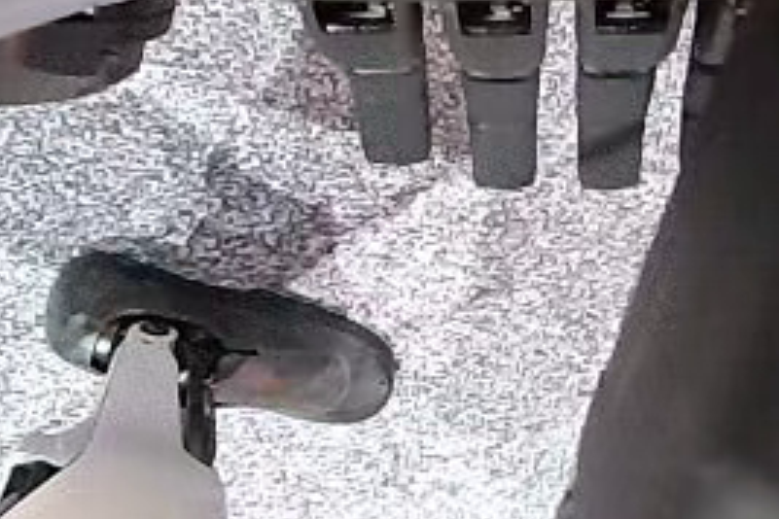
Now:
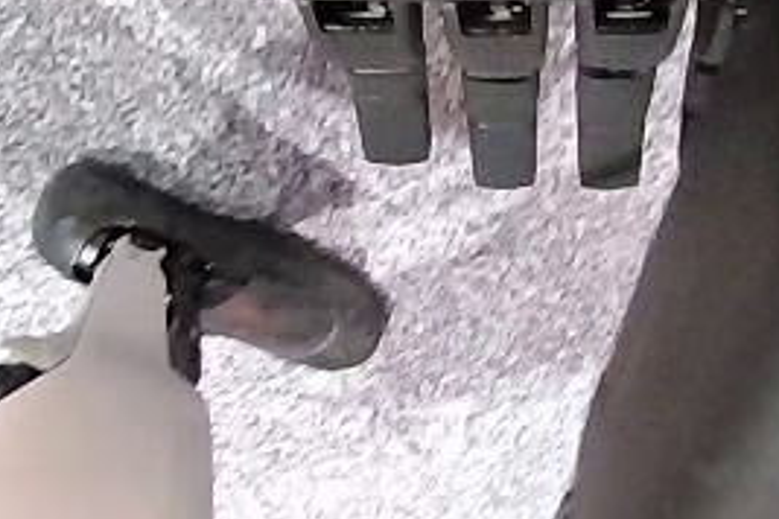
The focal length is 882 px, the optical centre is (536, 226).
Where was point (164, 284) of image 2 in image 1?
[176, 366]
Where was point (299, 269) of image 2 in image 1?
[306, 332]
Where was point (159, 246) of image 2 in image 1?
[169, 329]
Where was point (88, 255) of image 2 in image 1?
[103, 346]
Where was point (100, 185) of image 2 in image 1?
[106, 276]
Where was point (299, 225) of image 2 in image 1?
[301, 290]
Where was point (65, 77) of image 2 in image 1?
[59, 176]
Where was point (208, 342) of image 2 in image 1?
[225, 412]
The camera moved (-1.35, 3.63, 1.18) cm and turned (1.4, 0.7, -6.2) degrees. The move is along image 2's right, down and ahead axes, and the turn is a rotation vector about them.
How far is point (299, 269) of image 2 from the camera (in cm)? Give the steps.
Match in image 1: (306, 332)
Lens distortion: small
Corrected for the turn = (306, 332) rotated by (-1.4, -0.7, 6.2) degrees = (282, 328)
Shift in y = 328 - 269 = 59 px
Pixels from centre = 328 - 226 = 102 px
Depth = (focal length * move down - pixels from centre * move ahead) / shift = (882 * 3.63 - 102 * 1.18) / 59 = (3201.66 - 120.36) / 59 = 3081.3 / 59 = 52.2 cm
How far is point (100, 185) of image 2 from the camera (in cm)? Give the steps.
Match in image 1: (106, 276)
Lens distortion: small
Corrected for the turn = (106, 276) rotated by (-1.4, -0.7, 6.2) degrees = (88, 250)
Shift in y = 250 - 185 = 65 px
Pixels from centre = 250 - 226 = 24 px
Depth = (focal length * move down - pixels from centre * move ahead) / shift = (882 * 3.63 - 24 * 1.18) / 65 = (3201.66 - 28.32) / 65 = 3173.34 / 65 = 48.8 cm
